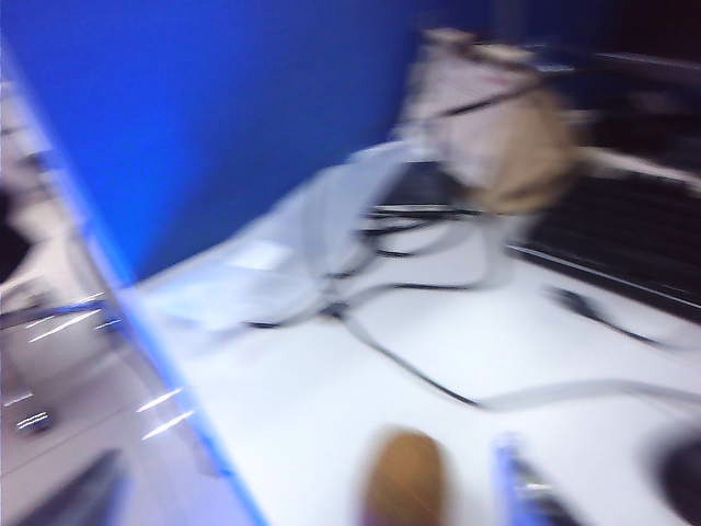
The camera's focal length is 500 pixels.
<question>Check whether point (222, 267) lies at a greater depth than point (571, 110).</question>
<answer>No.</answer>
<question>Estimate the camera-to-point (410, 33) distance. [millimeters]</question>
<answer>About 566 millimetres.</answer>
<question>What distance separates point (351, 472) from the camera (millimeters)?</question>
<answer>About 315 millimetres.</answer>
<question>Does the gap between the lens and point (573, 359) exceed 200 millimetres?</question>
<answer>Yes.</answer>
